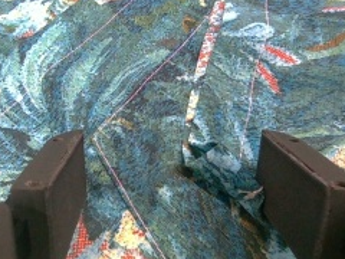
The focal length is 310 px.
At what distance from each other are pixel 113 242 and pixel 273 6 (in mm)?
139

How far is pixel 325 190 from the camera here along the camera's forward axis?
0.07 m

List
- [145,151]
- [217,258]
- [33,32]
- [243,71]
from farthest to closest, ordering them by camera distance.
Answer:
1. [33,32]
2. [243,71]
3. [145,151]
4. [217,258]

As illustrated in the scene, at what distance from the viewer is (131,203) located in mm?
104

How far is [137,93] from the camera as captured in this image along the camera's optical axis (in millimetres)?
137

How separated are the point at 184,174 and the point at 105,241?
35 millimetres

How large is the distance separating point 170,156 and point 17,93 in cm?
8.5

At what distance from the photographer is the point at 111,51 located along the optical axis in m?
0.16

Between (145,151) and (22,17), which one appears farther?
(22,17)

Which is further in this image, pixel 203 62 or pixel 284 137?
pixel 203 62

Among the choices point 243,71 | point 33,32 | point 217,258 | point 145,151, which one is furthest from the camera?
point 33,32

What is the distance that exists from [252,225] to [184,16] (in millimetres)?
111

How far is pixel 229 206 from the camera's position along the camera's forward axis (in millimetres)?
102

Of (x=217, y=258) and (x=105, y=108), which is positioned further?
(x=105, y=108)

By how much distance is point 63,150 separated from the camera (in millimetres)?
84

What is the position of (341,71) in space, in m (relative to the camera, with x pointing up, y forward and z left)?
(0.024, 0.138, -0.070)

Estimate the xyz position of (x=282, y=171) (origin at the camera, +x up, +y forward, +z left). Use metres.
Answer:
(-0.012, 0.089, -0.030)

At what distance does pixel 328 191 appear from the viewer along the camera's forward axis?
7.2 cm

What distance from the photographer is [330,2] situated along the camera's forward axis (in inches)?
6.64

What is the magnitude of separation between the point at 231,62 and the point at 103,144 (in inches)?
2.65

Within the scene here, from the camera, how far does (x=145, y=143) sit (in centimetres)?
12.1

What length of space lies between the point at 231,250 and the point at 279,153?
33mm

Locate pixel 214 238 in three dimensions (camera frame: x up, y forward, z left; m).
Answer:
(-0.033, 0.097, -0.013)
